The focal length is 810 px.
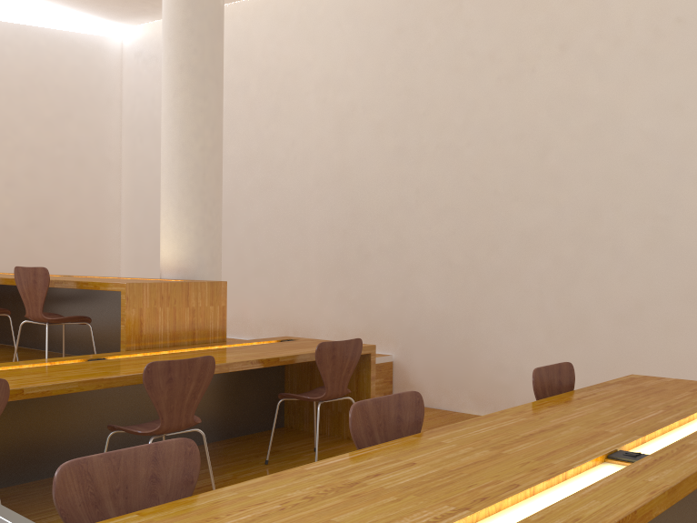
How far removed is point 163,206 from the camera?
551 centimetres

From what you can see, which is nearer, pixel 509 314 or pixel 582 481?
pixel 582 481

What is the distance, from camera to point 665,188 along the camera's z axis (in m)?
5.11

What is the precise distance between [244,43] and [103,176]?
7.39 feet

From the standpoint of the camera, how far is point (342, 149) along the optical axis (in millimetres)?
6767

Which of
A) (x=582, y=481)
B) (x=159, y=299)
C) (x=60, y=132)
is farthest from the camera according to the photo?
(x=60, y=132)

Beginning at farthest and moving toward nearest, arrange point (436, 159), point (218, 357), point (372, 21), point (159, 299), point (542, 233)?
point (372, 21)
point (436, 159)
point (542, 233)
point (159, 299)
point (218, 357)

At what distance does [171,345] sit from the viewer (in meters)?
4.71

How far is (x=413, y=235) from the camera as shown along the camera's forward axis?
20.7ft

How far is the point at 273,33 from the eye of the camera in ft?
23.9

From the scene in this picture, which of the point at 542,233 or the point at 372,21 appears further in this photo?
the point at 372,21

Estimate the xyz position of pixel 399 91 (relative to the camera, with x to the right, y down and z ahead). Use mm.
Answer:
(401, -1344, 6403)

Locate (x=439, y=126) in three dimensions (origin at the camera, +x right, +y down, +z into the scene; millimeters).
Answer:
(690, -1023, 6167)

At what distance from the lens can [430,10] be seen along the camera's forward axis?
623 cm

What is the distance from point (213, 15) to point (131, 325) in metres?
2.29

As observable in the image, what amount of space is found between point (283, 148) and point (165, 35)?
190cm

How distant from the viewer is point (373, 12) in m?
6.57

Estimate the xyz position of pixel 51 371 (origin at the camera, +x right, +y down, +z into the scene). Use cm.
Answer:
(-135, 50, 361)

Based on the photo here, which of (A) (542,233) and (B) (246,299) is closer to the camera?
(A) (542,233)

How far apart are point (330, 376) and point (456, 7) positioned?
3.21 m

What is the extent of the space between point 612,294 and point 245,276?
3.45m

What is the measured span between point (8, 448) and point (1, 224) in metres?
4.34

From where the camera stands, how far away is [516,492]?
1828 mm
